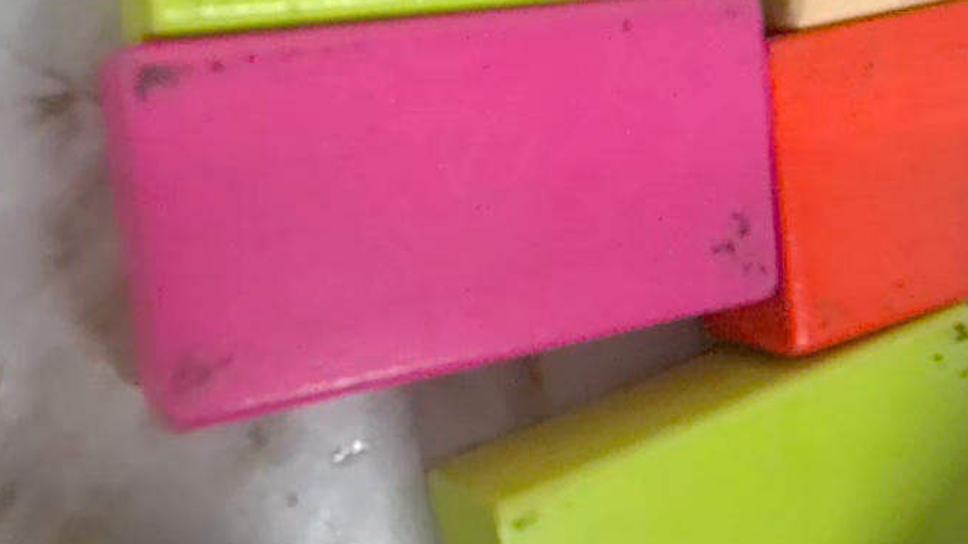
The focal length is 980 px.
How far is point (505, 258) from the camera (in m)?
0.08
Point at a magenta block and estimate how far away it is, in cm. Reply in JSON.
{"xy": [442, 206], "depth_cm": 8.1}
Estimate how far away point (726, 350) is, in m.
0.11
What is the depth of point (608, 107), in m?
0.09
